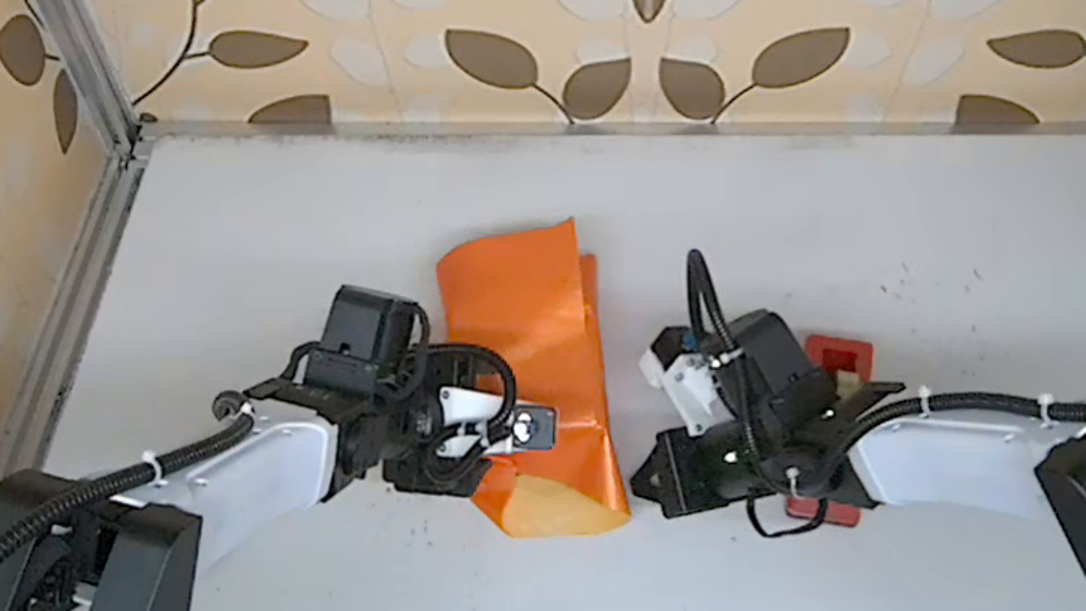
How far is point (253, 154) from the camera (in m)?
1.227
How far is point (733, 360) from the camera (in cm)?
77.5
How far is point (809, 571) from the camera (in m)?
0.897
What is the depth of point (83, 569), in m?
0.505
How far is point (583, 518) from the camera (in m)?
0.928
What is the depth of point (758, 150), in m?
1.215
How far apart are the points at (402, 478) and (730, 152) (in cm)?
56.7
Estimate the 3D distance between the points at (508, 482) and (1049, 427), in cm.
50.4
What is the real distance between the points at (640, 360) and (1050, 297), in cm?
44.7
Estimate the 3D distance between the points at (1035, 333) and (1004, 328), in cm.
2.9
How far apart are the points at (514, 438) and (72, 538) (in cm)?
34.9
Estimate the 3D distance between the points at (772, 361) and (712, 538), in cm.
22.2
